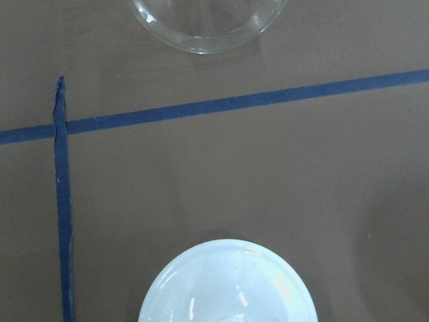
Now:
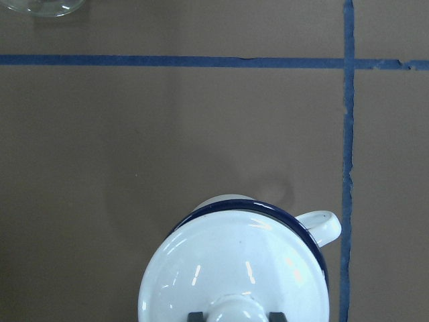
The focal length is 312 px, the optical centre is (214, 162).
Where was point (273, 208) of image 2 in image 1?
out of view
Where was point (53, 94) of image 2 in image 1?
[237, 147]
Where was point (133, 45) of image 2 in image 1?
[322, 73]
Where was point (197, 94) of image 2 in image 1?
[416, 117]
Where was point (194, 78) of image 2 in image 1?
[407, 99]
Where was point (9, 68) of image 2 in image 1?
[172, 124]
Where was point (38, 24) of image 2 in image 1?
[201, 66]
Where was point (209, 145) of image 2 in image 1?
out of view
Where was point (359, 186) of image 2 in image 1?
out of view
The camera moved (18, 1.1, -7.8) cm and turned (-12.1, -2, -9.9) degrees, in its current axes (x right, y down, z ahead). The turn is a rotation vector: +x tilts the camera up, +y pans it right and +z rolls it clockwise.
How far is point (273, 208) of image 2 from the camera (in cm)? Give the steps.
In image 1: out of view, so can't triangulate
Depth by eye ≈ 19.3 cm
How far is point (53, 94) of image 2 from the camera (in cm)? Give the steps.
In image 1: (237, 147)
Lens distortion: small
Without the rotation = (237, 147) rotated by (12.1, 2, 9.9) degrees = (257, 85)
Shift in x = 257 − 53 = 204 px
Pixels from centre = 257 − 214 = 43 px
Depth = (focal length × move right − pixels from centre × move ahead) / shift = (312 × 18 − 43 × (-7.8)) / 204 = (5616 − (-335.4)) / 204 = 5951.4 / 204 = 29.2 cm
